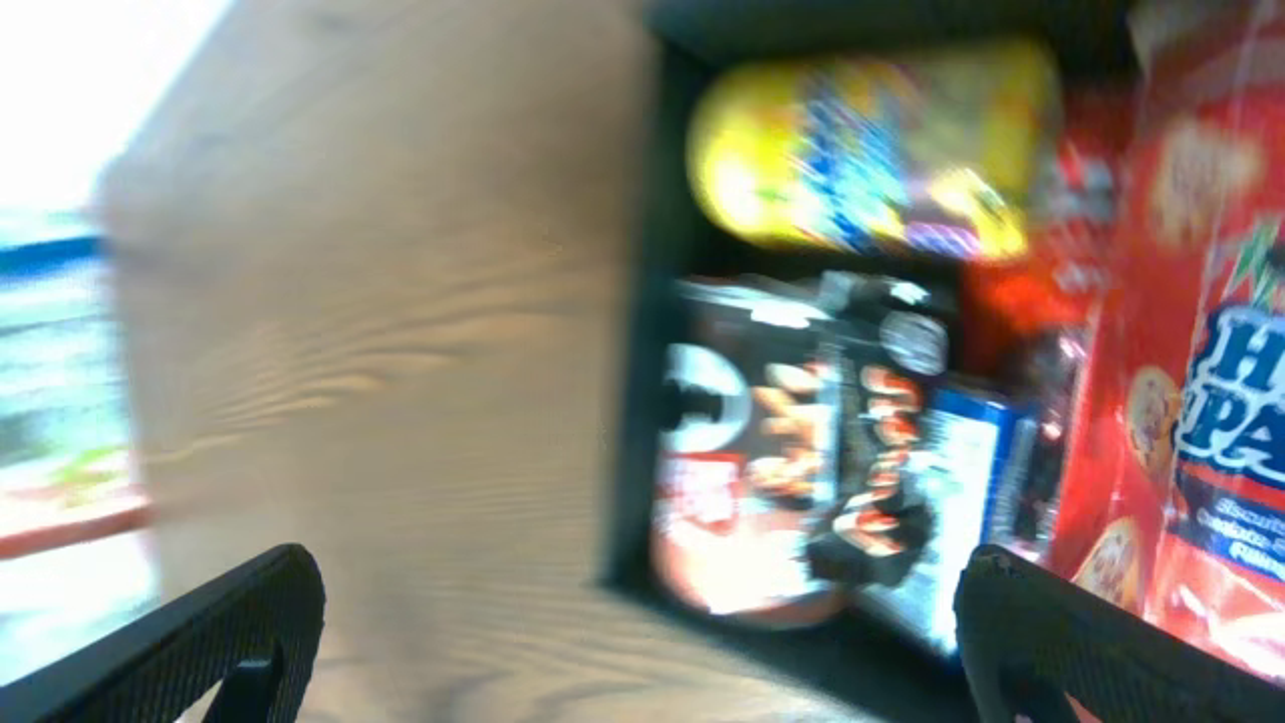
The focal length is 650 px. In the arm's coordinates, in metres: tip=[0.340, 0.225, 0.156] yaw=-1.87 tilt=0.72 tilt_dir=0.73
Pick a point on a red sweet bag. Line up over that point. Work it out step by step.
Red sweet bag: at (1175, 551)
Going straight down, the gripper lands at: (854, 468)
Error right in the picture: about 0.064 m
Error up in the picture: about 0.001 m
Picture right, in the arm's axes = (cos(yaw), sin(yaw)) = (cos(-1.87), sin(-1.87)) = (-0.295, -0.956)
Picture up, in the arm's axes = (-sin(yaw), cos(yaw)) = (0.956, -0.295)
Move = error right * picture right + error up * picture up = 0.064 * (-0.295, -0.956) + 0.001 * (0.956, -0.295) = (-0.018, -0.061) m
New position = tip + move = (0.340, 0.225) + (-0.018, -0.061) = (0.322, 0.164) m
Length of the move = sqrt((-0.018)^2 + (-0.061)^2) = 0.064 m
Lined up to begin with (within 0.02 m)? 0.064 >= 0.02, so no
